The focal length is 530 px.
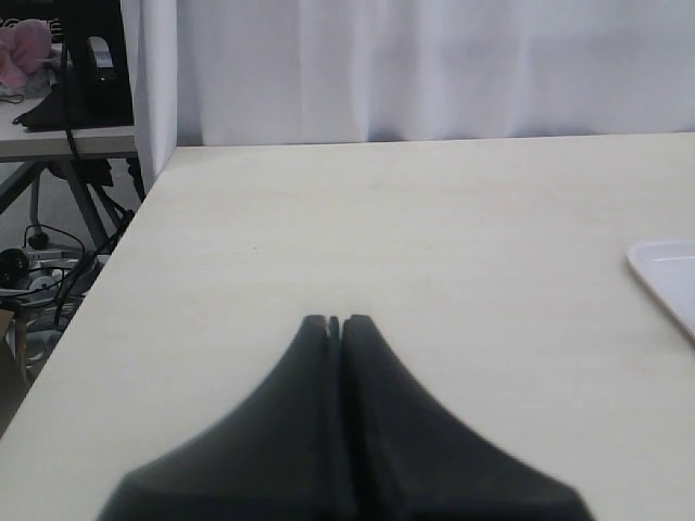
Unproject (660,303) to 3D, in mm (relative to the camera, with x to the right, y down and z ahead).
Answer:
(243, 52, 417)

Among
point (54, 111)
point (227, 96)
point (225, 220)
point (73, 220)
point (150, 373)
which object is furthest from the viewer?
point (73, 220)

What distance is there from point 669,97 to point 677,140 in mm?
57

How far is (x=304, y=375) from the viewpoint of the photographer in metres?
0.087

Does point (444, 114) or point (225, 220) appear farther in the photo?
point (444, 114)

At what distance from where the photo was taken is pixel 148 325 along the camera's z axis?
0.413 meters

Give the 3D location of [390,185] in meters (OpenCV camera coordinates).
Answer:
(0.050, -0.057, 0.598)

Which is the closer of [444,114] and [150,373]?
[150,373]

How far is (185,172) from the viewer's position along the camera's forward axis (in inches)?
24.99

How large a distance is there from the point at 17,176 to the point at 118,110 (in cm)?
59.2

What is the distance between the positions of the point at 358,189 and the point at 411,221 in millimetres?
88

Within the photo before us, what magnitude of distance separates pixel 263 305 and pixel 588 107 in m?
0.510

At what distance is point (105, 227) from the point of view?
1.159m

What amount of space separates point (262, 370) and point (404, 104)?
430mm

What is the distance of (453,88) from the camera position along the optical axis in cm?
67.9

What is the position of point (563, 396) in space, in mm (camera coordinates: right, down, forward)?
(139, 103, 346)

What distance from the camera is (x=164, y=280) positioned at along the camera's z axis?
45.9 cm

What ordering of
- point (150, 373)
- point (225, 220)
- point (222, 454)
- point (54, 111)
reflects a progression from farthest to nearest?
point (54, 111)
point (225, 220)
point (150, 373)
point (222, 454)

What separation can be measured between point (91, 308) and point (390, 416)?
412mm

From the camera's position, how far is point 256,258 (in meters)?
0.483

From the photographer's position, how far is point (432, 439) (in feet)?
0.227

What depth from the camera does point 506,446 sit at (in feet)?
1.040

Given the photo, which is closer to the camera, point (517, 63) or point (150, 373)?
point (150, 373)
